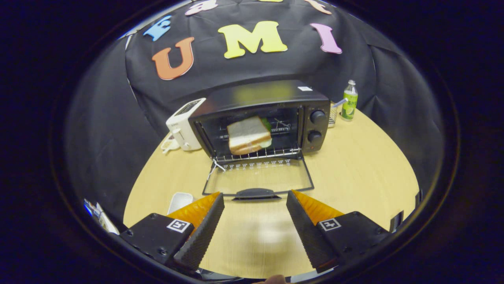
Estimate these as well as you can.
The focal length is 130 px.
If you cut out the green-labelled bottle @ (349, 101) and the sandwich and pasted them in a row reversing their left-to-right order, which would be leftmost, the green-labelled bottle @ (349, 101) or the sandwich?
the green-labelled bottle

If the green-labelled bottle @ (349, 101) gets towed away from the middle of the image, which side goes first, left or right?
right

